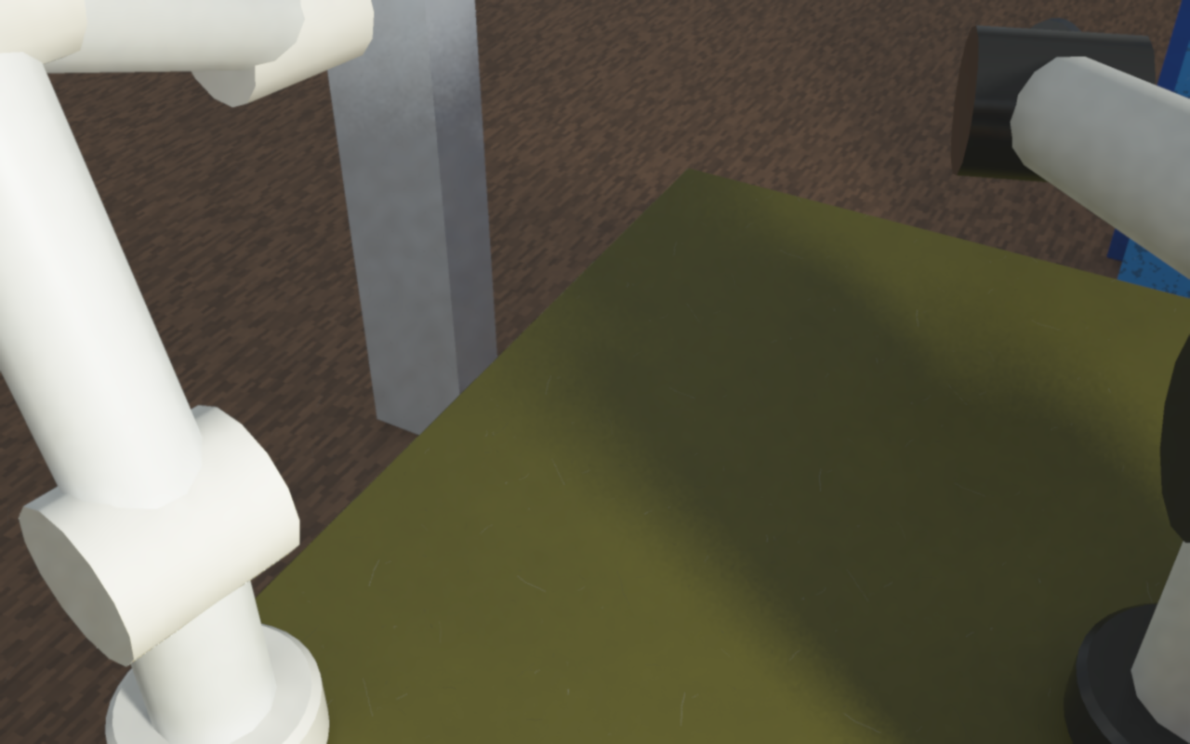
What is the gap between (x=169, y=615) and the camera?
1.601 ft

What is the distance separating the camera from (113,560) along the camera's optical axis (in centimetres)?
47.0

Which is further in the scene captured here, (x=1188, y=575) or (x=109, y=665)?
(x=109, y=665)

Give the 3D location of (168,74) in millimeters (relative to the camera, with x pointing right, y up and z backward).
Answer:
(-995, 693, -2943)

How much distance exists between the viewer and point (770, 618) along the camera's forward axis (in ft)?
2.188

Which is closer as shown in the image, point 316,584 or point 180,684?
point 180,684

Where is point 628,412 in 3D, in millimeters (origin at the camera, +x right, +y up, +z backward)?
(22, -26, -801)

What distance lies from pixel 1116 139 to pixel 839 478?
257mm

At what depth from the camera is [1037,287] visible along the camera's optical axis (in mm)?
910

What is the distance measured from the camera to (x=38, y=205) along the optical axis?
43.4 centimetres

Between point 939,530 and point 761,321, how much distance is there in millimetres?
219

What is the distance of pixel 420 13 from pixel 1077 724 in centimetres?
114.2

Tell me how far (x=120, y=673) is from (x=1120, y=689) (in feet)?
4.314

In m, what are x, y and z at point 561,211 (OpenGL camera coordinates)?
(-0.066, 0.312, -2.452)

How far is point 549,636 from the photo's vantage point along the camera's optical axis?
2.158 ft

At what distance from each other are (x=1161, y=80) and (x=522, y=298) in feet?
3.721

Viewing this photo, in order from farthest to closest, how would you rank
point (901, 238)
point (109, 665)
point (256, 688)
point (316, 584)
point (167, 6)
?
point (109, 665) → point (901, 238) → point (316, 584) → point (256, 688) → point (167, 6)

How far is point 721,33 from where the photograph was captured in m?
3.124

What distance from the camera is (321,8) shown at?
0.670 m

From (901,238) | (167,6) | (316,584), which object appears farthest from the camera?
(901,238)

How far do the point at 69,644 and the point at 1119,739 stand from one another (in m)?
1.396

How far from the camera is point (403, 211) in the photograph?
1.673m
